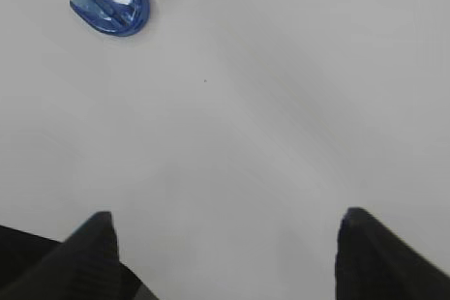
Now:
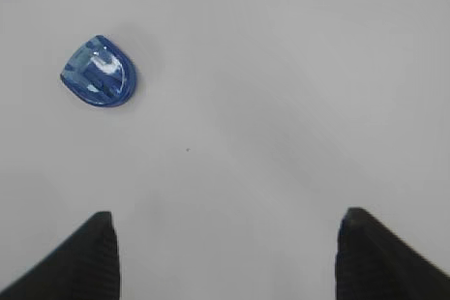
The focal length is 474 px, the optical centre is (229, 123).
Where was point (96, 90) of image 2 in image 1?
[107, 18]
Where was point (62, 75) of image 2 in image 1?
[71, 2]
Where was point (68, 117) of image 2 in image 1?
[80, 48]
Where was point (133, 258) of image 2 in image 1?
[152, 191]
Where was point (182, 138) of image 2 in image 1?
[199, 69]
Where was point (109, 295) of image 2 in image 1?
on the gripper
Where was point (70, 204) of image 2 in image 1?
[86, 138]
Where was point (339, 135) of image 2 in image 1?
[364, 64]
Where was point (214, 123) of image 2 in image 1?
[232, 52]
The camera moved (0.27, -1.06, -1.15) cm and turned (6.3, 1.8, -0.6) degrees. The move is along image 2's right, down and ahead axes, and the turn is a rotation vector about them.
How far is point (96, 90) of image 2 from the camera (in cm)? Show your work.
Same point in image 1: (107, 18)
Lens distortion: small
With the camera's turn undone = (107, 18) rotated by (-6.3, -1.8, 0.6) degrees = (94, 70)
Parallax in y = 70 − 90 = -20 px
Pixels from centre = 70 − 123 = -53 px
Depth = (focal length × move down − pixels from centre × move ahead) / parallax = (474 × (-1.06) − (-53) × (-1.15)) / (-20) = (-502.44 − 60.95) / (-20) = -563.39 / (-20) = 28.2 cm
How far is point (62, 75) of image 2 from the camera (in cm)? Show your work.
Same point in image 1: (71, 2)
Lens distortion: small
With the camera's turn undone = (71, 2) rotated by (-6.3, -1.8, 0.6) degrees = (59, 54)
Parallax in y = 54 − 75 = -21 px
Pixels from centre = 54 − 123 = -69 px
Depth = (focal length × move down − pixels from centre × move ahead) / parallax = (474 × (-1.06) − (-69) × (-1.15)) / (-21) = (-502.44 − 79.35) / (-21) = -581.79 / (-21) = 27.7 cm
